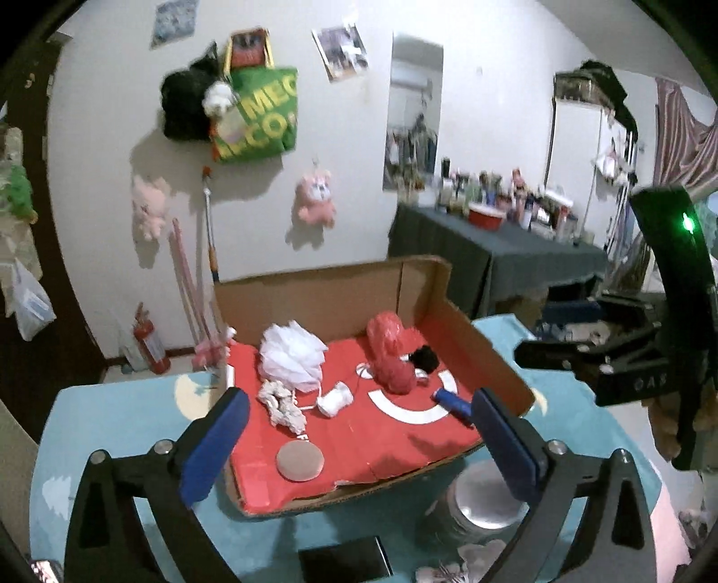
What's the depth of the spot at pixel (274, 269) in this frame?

About 128.7 cm.

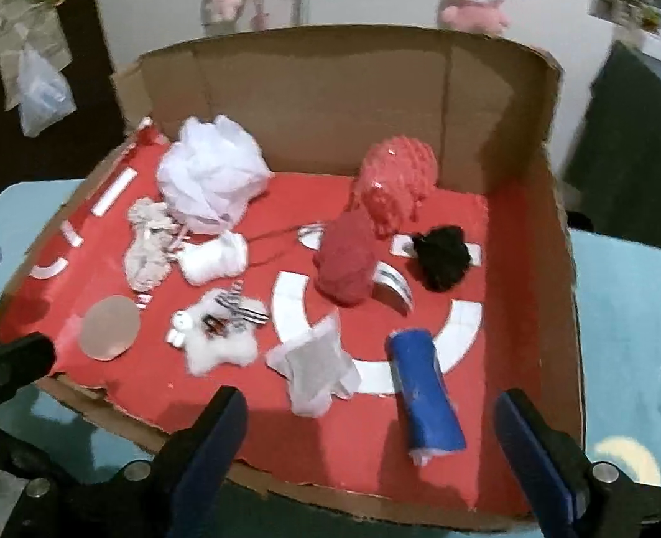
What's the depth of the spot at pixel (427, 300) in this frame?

About 24.4 cm.

